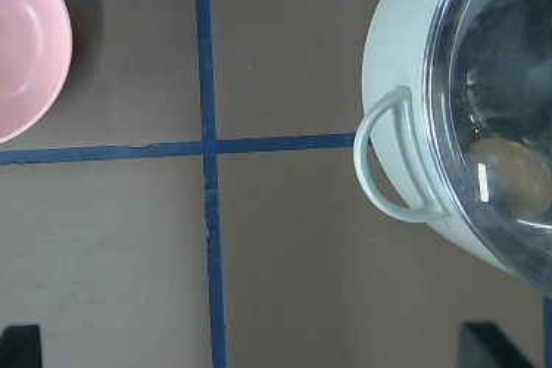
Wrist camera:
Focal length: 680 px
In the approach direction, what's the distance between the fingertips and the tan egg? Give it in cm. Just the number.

25.6

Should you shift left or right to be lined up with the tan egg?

right

